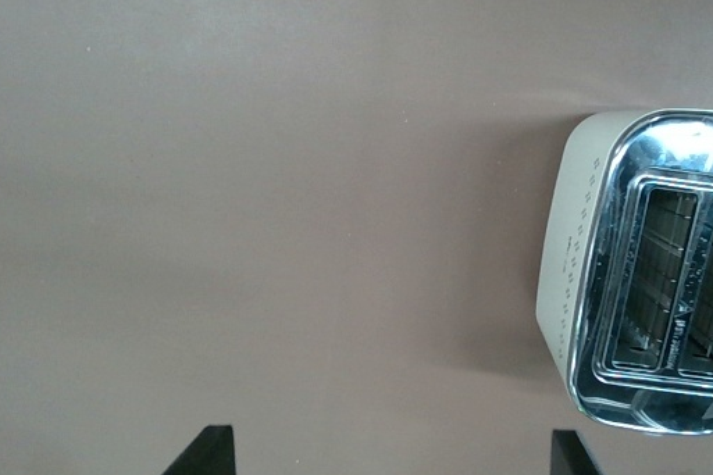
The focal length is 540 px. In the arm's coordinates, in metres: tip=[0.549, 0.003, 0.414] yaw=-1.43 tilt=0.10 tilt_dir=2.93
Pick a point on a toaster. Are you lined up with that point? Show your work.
Toaster: pixel (681, 207)
Going straight down, the gripper lands at: (432, 219)
Error right in the image ≈ 0.195 m
Error up in the image ≈ 0.034 m
Image right, in the arm's axes = (cos(yaw), sin(yaw)) = (cos(-1.43), sin(-1.43)) = (0.140, -0.990)
Image up, in the arm's axes = (-sin(yaw), cos(yaw)) = (0.990, 0.140)
Move = error right · image right + error up · image up = 0.195 · (0.140, -0.990) + 0.034 · (0.990, 0.140) = (0.061, -0.188) m
Target = tip + move = (0.549, 0.003) + (0.061, -0.188) = (0.610, -0.185) m
Distance to move = √(0.061² + (-0.188)²) = 0.198 m
Lined up (within 0.02 m)? 0.198 ≥ 0.02, so no
